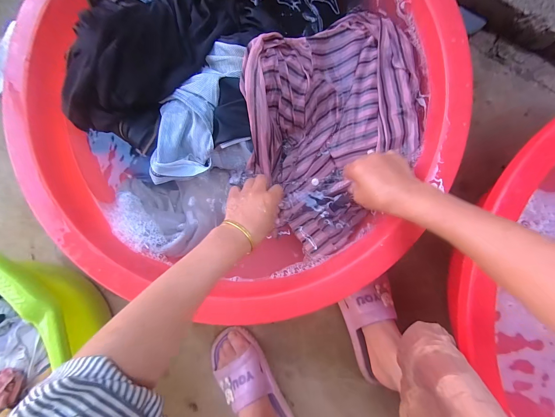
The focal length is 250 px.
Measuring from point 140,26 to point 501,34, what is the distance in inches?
27.87

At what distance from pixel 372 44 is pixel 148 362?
51.3 cm

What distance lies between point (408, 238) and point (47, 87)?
0.607 metres

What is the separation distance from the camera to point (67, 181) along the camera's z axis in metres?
0.408

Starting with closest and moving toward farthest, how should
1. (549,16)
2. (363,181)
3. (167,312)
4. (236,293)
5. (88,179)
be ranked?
(167,312) → (363,181) → (236,293) → (88,179) → (549,16)

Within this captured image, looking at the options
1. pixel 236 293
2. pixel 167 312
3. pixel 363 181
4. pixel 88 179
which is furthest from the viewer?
pixel 88 179

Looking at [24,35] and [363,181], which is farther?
[24,35]

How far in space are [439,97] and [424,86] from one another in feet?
0.113

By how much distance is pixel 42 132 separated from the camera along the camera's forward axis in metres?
0.399

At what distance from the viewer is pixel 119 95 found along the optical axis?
1.168ft

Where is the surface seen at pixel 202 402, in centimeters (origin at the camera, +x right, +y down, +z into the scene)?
(-15.8, 41.1, 53.3)

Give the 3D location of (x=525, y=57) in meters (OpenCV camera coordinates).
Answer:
(0.535, -0.327, 0.545)

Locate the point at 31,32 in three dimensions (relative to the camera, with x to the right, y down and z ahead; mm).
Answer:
(-379, -271, 389)

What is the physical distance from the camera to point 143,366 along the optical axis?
210mm

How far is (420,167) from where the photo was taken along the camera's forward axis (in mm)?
380

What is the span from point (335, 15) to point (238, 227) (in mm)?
376

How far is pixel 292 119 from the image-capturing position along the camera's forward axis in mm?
389

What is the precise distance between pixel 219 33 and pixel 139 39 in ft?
0.359

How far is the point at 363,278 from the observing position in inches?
14.24

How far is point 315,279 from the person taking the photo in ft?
1.226

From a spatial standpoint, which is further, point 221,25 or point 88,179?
point 88,179

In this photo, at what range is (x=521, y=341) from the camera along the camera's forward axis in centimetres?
40.6

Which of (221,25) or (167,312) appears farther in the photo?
(221,25)
